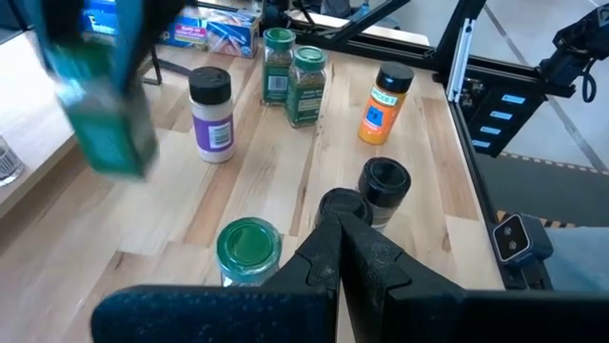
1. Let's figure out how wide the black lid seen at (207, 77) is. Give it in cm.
About 4.2 cm, judging by the image.
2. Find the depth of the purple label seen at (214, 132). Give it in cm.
Estimated at 36.1 cm.
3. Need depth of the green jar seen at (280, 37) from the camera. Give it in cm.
Close to 42.7 cm.
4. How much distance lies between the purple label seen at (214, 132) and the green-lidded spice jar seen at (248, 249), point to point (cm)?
About 19.3 cm, straight-line.
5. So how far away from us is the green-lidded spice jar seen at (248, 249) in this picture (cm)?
I'd estimate 21.0 cm.
